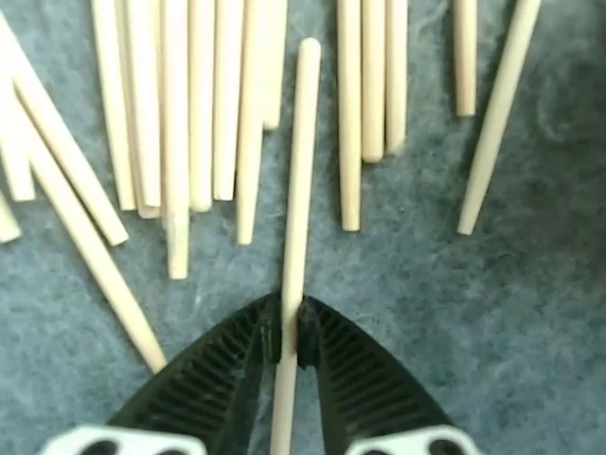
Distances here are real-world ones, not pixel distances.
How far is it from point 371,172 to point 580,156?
59 millimetres

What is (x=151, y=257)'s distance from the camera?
0.373ft

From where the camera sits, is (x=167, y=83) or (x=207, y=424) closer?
(x=207, y=424)

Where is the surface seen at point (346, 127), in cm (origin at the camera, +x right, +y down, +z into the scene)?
(0.8, -2.6, 10.9)

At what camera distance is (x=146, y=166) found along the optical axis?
10.4 centimetres

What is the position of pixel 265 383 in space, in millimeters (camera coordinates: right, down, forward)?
(-14, 44, 121)

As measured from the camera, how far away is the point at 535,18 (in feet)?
0.363

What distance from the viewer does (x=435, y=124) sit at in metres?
0.115

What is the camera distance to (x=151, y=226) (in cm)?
11.3

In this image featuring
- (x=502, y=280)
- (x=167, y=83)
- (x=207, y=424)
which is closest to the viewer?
(x=207, y=424)

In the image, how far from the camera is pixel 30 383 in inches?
4.54

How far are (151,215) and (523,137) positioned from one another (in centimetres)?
10.1

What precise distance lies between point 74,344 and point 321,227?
7.4 cm

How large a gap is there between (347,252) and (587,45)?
86mm

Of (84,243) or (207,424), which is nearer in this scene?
(207,424)

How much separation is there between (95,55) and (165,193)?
38 mm

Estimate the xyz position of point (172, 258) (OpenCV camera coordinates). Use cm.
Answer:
(-3.6, 0.8, 11.0)

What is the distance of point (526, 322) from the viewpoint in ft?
0.407

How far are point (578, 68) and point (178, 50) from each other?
0.104m

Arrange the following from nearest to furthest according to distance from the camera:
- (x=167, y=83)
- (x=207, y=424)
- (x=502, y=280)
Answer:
(x=207, y=424)
(x=167, y=83)
(x=502, y=280)

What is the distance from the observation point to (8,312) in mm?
112

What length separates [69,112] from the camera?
0.351 feet
